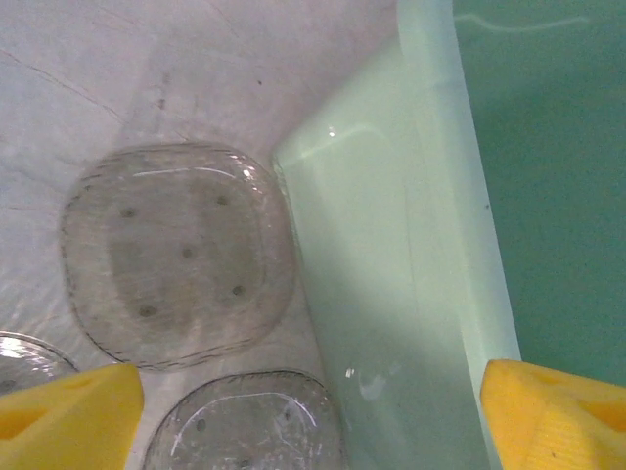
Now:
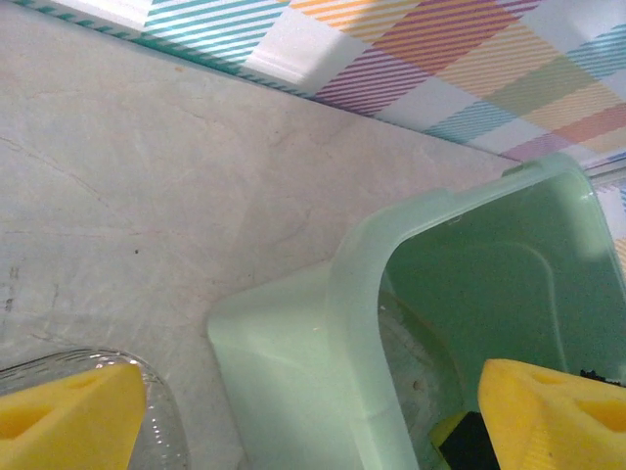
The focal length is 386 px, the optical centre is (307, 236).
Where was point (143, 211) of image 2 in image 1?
[267, 48]
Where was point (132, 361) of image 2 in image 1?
[252, 175]
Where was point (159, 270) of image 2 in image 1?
[278, 103]
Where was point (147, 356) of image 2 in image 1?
[263, 174]
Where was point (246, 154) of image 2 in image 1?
[360, 12]
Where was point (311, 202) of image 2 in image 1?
hidden
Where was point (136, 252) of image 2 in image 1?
[259, 83]
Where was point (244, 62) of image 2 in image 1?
out of view
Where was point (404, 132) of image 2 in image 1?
hidden
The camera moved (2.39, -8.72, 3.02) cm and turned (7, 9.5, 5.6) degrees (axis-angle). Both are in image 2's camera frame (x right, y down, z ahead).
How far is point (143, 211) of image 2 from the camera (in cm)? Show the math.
In image 1: (267, 48)
Lens distortion: small
Without the rotation = (267, 48) rotated by (-7, -9.5, -5.6) degrees = (188, 106)
Disparity in y = 106 − 211 = -105 px
Pixels from centre = 106 − 236 = -130 px
Depth = (focal length × move down − pixels from centre × move ahead) ÷ disparity = (386 × (-8.72) − (-130) × 3.02) ÷ (-105) = (-3365.92 − (-392.6)) ÷ (-105) = -2973.32 ÷ (-105) = 28.3 cm
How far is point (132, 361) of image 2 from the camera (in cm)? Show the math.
In image 1: (252, 175)
Lens distortion: small
Without the rotation = (252, 175) rotated by (-7, -9.5, -5.6) degrees = (182, 230)
Disparity in y = 230 − 361 = -131 px
Pixels from centre = 230 − 236 = -6 px
Depth = (focal length × move down − pixels from centre × move ahead) ÷ disparity = (386 × (-8.72) − (-6) × 3.02) ÷ (-131) = (-3365.92 − (-18.12)) ÷ (-131) = -3347.8 ÷ (-131) = 25.6 cm
